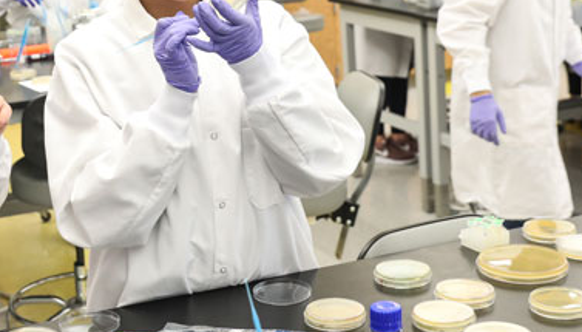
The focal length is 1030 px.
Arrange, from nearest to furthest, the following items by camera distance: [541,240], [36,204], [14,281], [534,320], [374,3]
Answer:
[534,320] → [541,240] → [36,204] → [14,281] → [374,3]

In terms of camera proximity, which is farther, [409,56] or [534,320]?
[409,56]

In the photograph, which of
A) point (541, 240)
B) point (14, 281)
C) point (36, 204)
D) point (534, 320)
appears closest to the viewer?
point (534, 320)

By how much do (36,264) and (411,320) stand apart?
2930 mm

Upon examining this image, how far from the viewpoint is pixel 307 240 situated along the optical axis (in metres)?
2.08

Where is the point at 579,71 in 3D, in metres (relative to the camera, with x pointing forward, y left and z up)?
(4.02, -1.08, 0.36)

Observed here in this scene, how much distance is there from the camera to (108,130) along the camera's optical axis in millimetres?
1902

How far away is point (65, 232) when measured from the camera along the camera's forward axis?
189cm

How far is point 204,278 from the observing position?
1.90 meters

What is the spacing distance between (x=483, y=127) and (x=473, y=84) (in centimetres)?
16

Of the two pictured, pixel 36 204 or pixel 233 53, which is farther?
pixel 36 204

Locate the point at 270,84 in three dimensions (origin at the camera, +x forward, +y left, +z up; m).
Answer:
(1.90, 0.04, 0.15)

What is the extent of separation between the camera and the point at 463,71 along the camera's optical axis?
3.77 meters

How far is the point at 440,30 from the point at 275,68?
6.72ft

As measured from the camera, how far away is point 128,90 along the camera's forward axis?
1961 mm

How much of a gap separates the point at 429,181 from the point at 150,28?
323 cm

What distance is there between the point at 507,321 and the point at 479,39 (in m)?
2.20

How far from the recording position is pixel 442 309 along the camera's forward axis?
1718 millimetres

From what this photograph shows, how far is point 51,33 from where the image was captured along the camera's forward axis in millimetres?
4372

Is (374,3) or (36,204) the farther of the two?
(374,3)

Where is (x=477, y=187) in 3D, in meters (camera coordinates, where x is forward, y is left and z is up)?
(4.09, -0.71, -0.08)

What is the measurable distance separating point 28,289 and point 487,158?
1.83 meters

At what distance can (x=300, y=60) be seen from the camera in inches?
81.8
